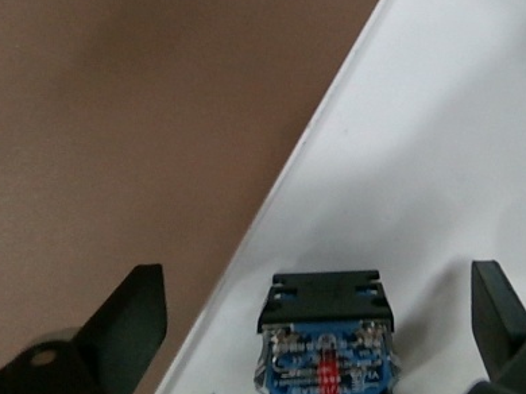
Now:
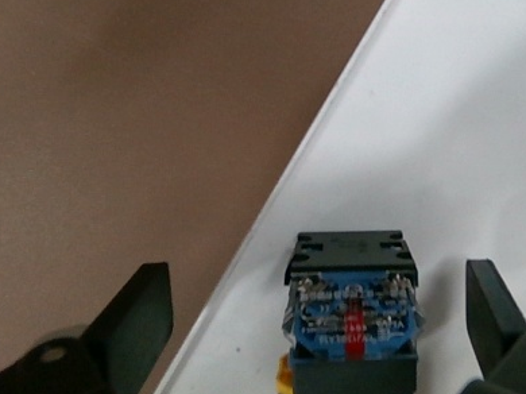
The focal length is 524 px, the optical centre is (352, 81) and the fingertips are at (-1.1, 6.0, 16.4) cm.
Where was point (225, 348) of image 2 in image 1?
out of view
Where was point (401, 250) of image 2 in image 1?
[376, 295]
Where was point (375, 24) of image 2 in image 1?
[353, 54]
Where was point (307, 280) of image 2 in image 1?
[280, 330]
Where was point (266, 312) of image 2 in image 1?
[242, 356]
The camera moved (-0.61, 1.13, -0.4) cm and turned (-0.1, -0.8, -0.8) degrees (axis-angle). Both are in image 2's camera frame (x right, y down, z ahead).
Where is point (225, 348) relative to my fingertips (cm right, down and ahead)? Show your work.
Match in image 1: out of view, so can't triangulate
Depth ≈ 16.8 cm
Right of the camera = (x - centre x) × depth / focal length = (225 - 352) × 16.8 / 524 = -4.1 cm
Down from the camera = (y - centre y) × depth / focal length = (348 - 81) × 16.8 / 524 = 8.6 cm
From the fingertips = (right, down, depth) - fingertips = (-4.1, 8.6, 16.8) - (-1.1, 6.0, 16.4) = (-3.0, 2.6, 0.4) cm
Would the fingertips close on that exact spot? no
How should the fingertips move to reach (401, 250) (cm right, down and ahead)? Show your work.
Match in image 1: (376, 295)
Lens distortion: small
Without the rotation = (376, 295) rotated by (0.1, 0.8, 0.8) degrees = (380, 294)
Parallax in y = 294 - 250 = 44 px
Pixels from centre = 294 - 81 = 213 px
Depth = (focal length × move down - pixels from centre × move ahead) / parallax = (524 × 1.13 - 213 × (-0.4)) / 44 = (592.12 - (-85.2)) / 44 = 677.32 / 44 = 15.4 cm
Right of the camera = (x - centre x) × depth / focal length = (401 - 352) × 15.4 / 524 = 1.4 cm
Down from the camera = (y - centre y) × depth / focal length = (250 - 81) × 15.4 / 524 = 5.0 cm
From the fingertips = (right, down, depth) - fingertips = (1.4, 5.0, 15.4) - (-1.1, 6.0, 16.4) = (2.5, -1.0, -1.0) cm
Would the fingertips close on that exact spot? maybe
